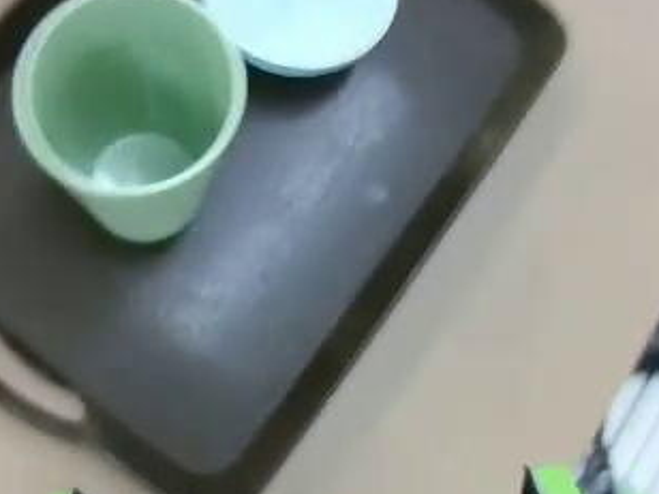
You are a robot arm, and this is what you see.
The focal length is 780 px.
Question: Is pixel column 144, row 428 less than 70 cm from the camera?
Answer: Yes

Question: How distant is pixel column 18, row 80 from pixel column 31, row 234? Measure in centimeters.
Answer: I get 16.7 cm.

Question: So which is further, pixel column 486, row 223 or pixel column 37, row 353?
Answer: That's pixel column 486, row 223.

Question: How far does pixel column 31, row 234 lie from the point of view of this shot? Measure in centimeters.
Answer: Looks like 42.3 cm.

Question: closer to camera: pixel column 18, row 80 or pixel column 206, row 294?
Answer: Pixel column 18, row 80 is closer.

